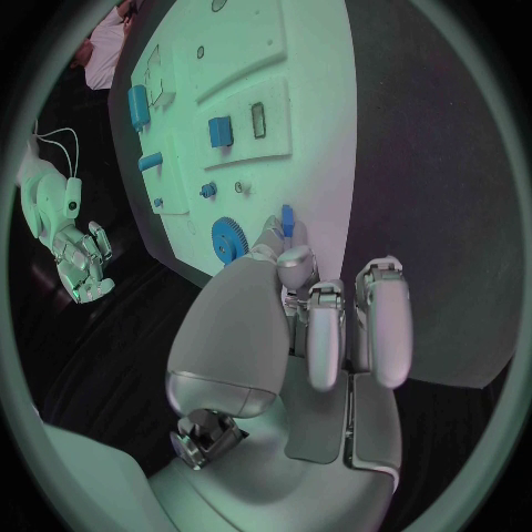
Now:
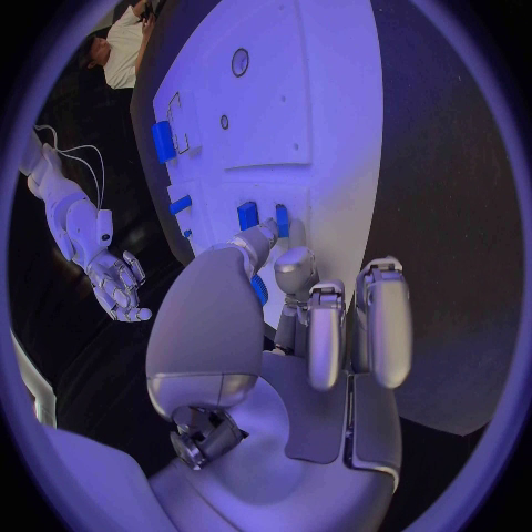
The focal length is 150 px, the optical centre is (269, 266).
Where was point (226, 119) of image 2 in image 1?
[202, 48]
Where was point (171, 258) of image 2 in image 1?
[148, 263]
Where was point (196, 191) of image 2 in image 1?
[168, 144]
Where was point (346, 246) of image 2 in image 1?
[334, 130]
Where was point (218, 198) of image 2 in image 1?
[190, 140]
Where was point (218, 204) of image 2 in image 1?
[190, 147]
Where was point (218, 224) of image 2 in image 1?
[190, 173]
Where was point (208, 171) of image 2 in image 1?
[181, 114]
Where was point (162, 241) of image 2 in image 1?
[139, 247]
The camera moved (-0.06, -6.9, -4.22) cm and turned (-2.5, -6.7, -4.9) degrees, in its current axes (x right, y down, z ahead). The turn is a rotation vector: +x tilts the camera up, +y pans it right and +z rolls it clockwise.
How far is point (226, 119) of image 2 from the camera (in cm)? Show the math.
Match in image 1: (202, 48)
Lens distortion: too large to triangulate
Depth ≈ 12.2 cm
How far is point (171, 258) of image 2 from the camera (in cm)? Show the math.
Match in image 1: (148, 263)
Lens distortion: too large to triangulate
Depth ≈ 113.2 cm
